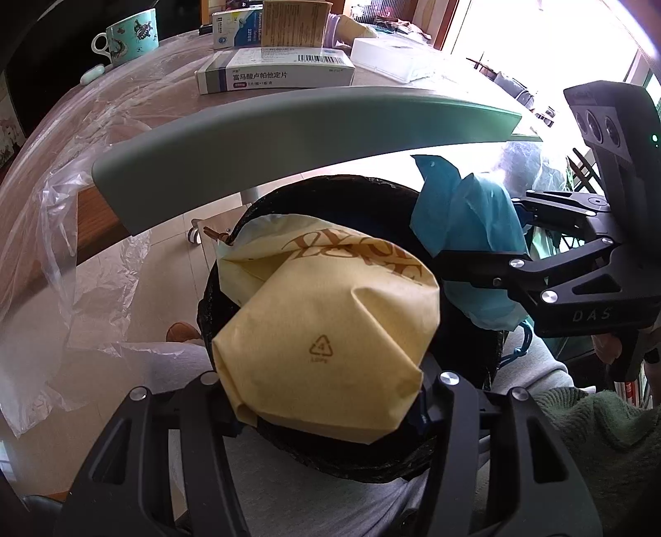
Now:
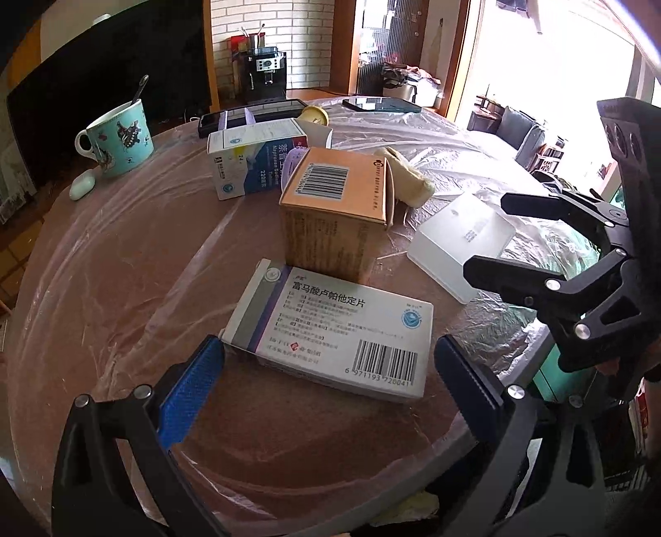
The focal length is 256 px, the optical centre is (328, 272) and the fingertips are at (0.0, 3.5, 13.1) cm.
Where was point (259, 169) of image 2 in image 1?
[247, 28]
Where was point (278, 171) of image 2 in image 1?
[261, 29]
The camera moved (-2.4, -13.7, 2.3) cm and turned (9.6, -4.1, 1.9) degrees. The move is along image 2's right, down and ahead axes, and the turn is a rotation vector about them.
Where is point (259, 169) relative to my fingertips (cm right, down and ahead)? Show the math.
In image 1: (247, 28)
Lens distortion: too large to triangulate
Estimated depth: about 18.3 cm
Right of the camera: about -5.4 cm
Down from the camera: about -8.0 cm
Offset = (right, down, depth) - fingertips = (-5.4, -8.0, 18.3) - (0.0, 3.5, 13.1) = (-5.4, -11.5, 5.2) cm
Between the fingers? no
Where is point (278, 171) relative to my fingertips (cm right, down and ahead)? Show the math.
In image 1: (261, 29)
Lens distortion: too large to triangulate
Estimated depth: about 19.1 cm
Right of the camera: about -4.0 cm
Down from the camera: about -8.0 cm
Offset = (right, down, depth) - fingertips = (-4.0, -8.0, 19.1) - (0.0, 3.5, 13.1) = (-4.0, -11.5, 6.0) cm
Between the fingers? no
